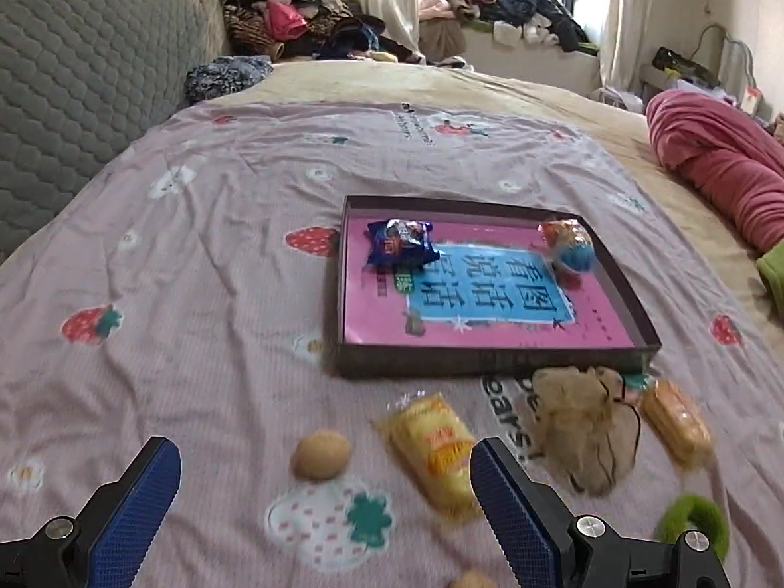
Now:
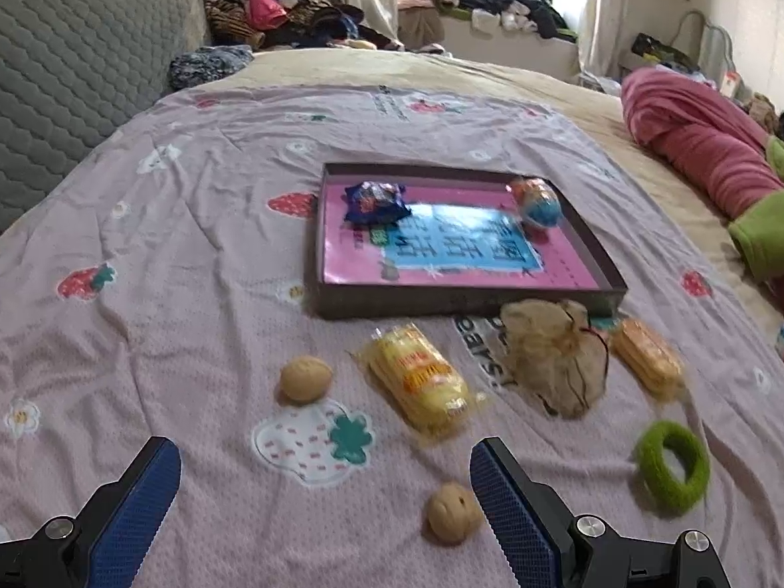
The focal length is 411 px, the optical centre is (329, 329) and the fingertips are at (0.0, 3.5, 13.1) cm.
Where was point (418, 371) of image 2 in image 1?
[444, 451]
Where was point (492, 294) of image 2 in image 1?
[523, 352]
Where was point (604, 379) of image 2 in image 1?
[634, 453]
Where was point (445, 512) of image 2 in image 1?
out of view
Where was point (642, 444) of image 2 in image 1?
[665, 522]
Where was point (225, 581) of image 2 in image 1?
out of view
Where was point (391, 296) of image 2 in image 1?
[416, 356]
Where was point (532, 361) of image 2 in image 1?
[563, 435]
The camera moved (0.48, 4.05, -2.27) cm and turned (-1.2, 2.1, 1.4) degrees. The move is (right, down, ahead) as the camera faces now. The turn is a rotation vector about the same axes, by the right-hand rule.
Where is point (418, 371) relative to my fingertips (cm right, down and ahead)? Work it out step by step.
Same point in image 1: (444, 451)
Lens distortion: too large to triangulate
Depth: about 26.3 cm
Right of the camera = (x - centre x) * depth / focal length = (418 - 329) * 26.3 / 411 = 5.7 cm
Down from the camera = (y - centre y) * depth / focal length = (371 - 329) * 26.3 / 411 = 2.7 cm
From the fingertips = (right, down, depth) - fingertips = (5.7, 2.7, 26.3) - (0.0, 3.5, 13.1) = (5.7, -0.8, 13.2) cm
Would the fingertips close on that exact spot? no
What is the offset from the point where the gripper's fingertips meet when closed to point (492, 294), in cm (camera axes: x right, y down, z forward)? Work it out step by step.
Same point in image 1: (523, 352)
Lens distortion: too large to triangulate
Depth: about 32.6 cm
Right of the camera: about 13.7 cm
Down from the camera: about -3.0 cm
From the fingertips = (right, down, depth) - fingertips = (13.7, -3.0, 32.6) - (0.0, 3.5, 13.1) = (13.7, -6.5, 19.5) cm
Would the fingertips close on that exact spot? no
